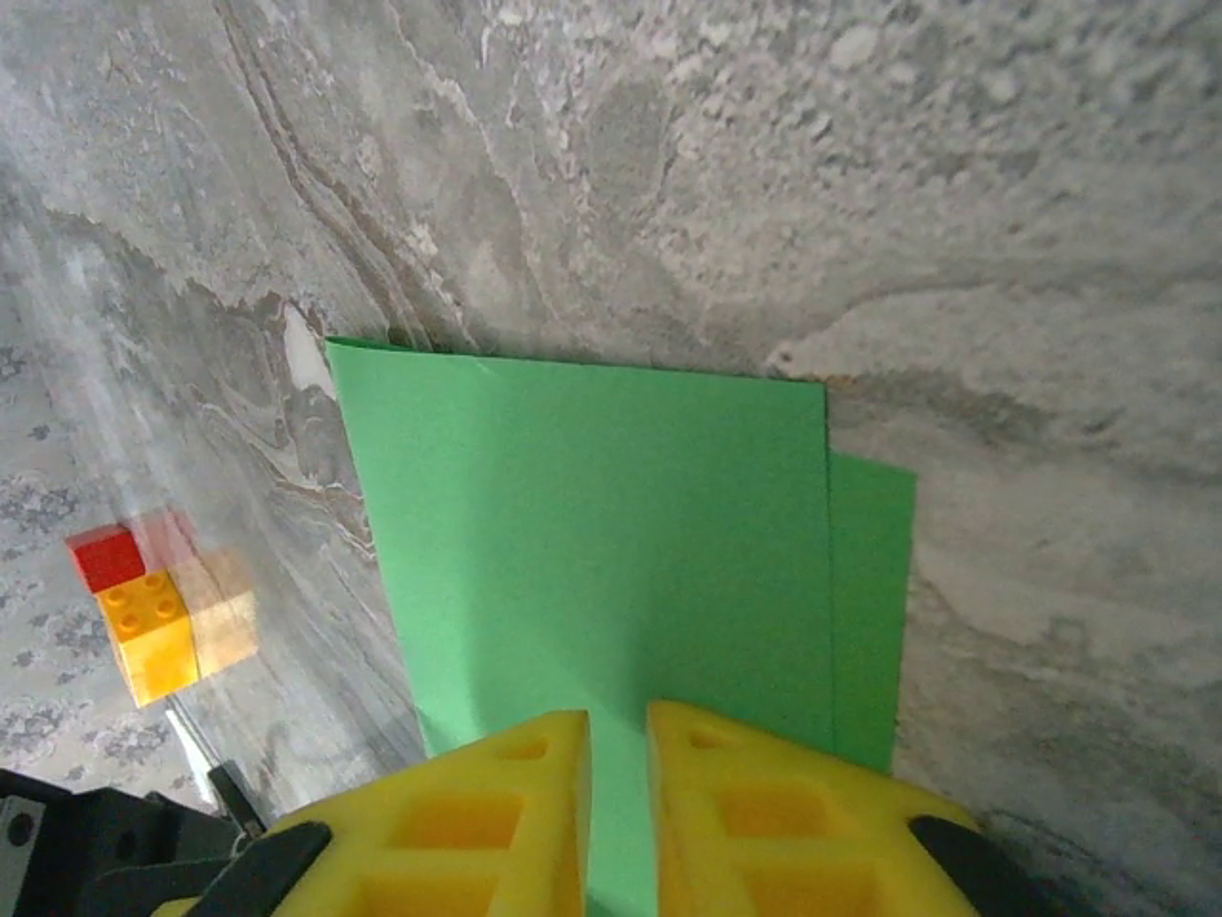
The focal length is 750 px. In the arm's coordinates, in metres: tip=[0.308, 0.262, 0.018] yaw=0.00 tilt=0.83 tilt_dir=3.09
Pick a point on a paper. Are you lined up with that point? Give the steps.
Paper: at (611, 533)
Spot straight below the gripper: (641, 728)
Gap right in the picture ≈ -0.004 m
Gap up in the picture ≈ 0.027 m
Picture right, in the arm's axes = (cos(yaw), sin(yaw)) = (cos(0.00), sin(0.00)) = (1.000, 0.000)
Picture up, in the arm's axes = (-sin(yaw), cos(yaw)) = (0.000, 1.000)
Move = gap right × picture right + gap up × picture up = -0.004 × (1.000, 0.000) + 0.027 × (0.000, 1.000) = (-0.004, 0.027) m
New position = tip + move = (0.308, 0.262) + (-0.004, 0.027) = (0.304, 0.289) m
Length of the move = √((-0.004)² + 0.027²) = 0.027 m
Lined up (within 0.02 m)? 0.027 ≥ 0.02, so no
